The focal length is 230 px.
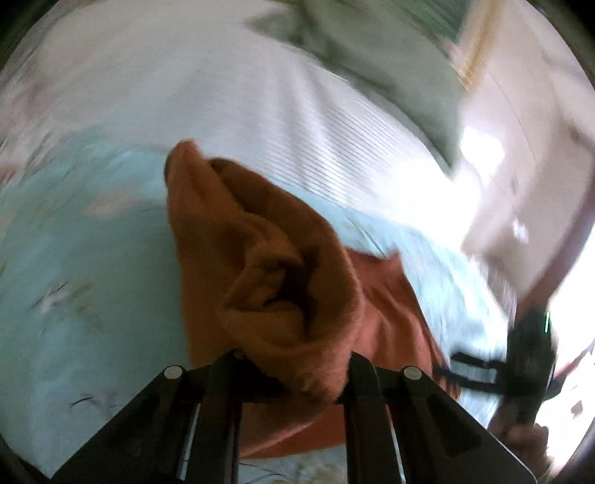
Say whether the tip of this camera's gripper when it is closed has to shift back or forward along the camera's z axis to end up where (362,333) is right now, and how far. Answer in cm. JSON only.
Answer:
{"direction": "forward", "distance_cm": 14.9}

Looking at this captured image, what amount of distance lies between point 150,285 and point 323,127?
40.8 centimetres

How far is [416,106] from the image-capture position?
411 millimetres

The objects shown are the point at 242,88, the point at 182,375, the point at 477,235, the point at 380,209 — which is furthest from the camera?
the point at 477,235

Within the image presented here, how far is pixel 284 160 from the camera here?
0.44 meters

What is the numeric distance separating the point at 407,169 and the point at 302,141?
0.988 ft

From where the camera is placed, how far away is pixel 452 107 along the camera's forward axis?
0.40 metres

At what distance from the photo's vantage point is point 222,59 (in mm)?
283

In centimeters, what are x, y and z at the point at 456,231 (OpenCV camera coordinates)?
(62.5, -7.3, 71.7)

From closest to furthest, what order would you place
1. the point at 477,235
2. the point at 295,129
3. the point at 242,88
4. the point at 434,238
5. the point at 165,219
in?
the point at 165,219, the point at 242,88, the point at 295,129, the point at 434,238, the point at 477,235

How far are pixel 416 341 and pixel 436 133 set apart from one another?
52.5 cm

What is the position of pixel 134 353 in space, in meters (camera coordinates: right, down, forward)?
(-0.150, 0.097, 0.162)

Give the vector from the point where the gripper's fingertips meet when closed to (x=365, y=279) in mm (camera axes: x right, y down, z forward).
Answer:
(118, 12, 230)

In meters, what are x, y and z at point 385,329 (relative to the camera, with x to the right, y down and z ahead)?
(0.132, 0.113, 0.298)

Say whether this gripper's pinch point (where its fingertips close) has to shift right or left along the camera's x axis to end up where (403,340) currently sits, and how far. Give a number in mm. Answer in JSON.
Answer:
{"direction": "right", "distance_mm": 163}

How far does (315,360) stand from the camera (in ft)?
0.21

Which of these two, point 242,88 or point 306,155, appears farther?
point 306,155

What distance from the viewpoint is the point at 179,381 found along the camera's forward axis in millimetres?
63

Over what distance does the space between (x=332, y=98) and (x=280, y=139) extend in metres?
0.14

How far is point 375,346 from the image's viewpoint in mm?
274

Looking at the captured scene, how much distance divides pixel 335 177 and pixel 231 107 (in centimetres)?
26.3

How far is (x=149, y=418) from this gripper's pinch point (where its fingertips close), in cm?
9.7

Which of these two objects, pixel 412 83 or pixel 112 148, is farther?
pixel 412 83

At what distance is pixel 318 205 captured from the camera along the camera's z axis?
47.7cm

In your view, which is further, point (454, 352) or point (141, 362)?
point (454, 352)

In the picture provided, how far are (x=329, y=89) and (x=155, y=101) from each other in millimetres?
335

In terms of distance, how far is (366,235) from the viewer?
47.7 cm
